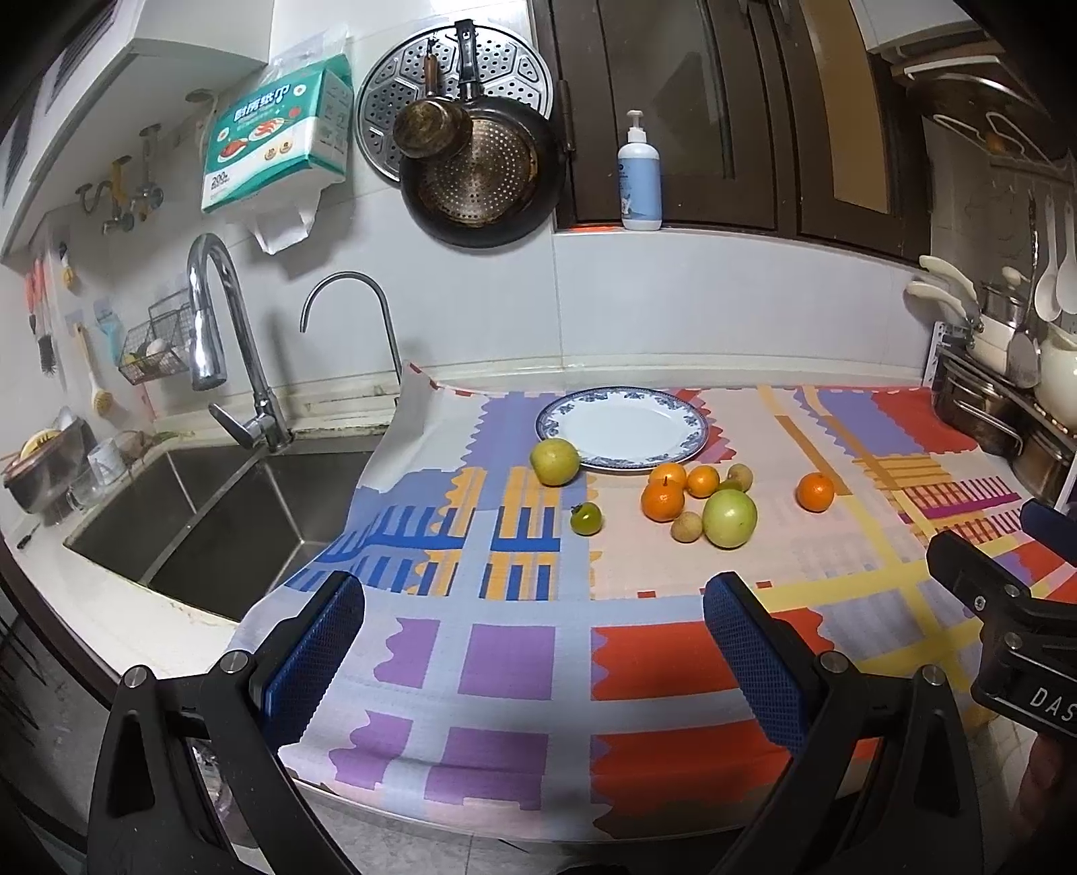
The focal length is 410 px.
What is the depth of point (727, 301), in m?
0.534
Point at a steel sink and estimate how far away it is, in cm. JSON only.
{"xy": [202, 517], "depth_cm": 46.5}
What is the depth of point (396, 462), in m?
0.512
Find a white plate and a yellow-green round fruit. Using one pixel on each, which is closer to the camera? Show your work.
White plate: pixel (622, 431), depth ≈ 51.4 cm
Yellow-green round fruit: pixel (554, 462), depth ≈ 41.0 cm
Depths: 41.0 < 51.4
Closer to the camera: yellow-green round fruit
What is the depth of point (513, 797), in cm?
16.6
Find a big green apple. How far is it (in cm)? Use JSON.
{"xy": [730, 517], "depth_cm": 31.1}
